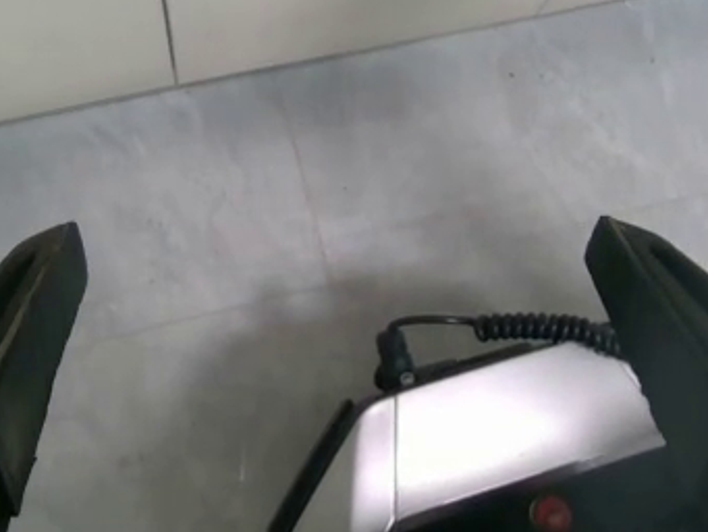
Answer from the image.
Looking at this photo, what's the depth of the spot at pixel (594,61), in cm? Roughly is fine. Maybe 90 cm.
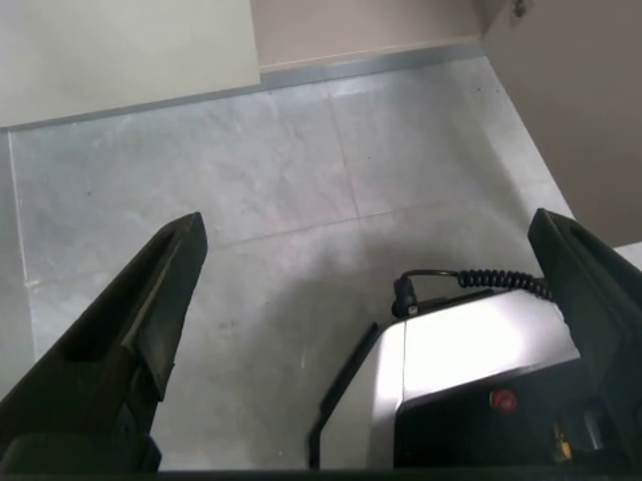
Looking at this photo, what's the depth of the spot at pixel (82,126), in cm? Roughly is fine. Maybe 76 cm.
